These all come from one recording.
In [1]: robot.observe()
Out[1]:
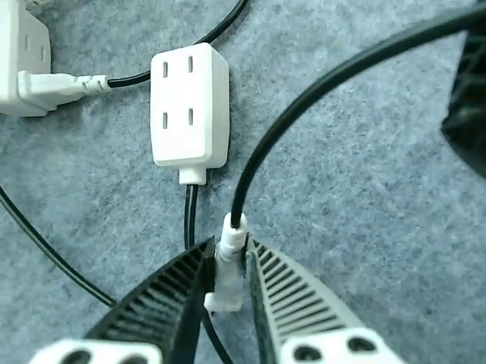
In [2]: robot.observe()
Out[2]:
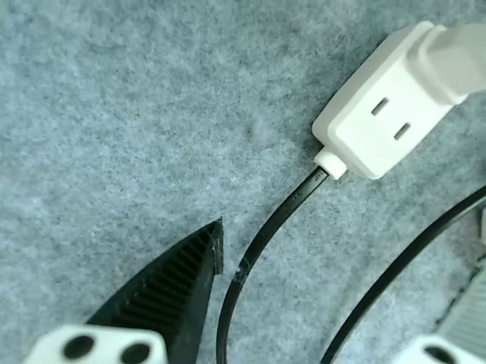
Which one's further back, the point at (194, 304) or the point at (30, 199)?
The point at (30, 199).
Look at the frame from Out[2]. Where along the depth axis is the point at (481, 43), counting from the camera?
Roughly 4 inches.
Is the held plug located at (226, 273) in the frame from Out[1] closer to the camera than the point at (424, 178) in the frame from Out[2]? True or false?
True.
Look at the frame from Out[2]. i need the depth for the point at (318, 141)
Roughly 5 inches.
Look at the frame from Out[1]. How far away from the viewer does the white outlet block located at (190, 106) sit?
Roughly 5 inches.
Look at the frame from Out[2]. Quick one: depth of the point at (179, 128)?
Roughly 5 inches.
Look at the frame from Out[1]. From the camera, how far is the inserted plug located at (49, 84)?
Roughly 6 inches.
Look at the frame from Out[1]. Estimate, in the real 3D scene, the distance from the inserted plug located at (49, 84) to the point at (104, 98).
Roughly 1 inch.
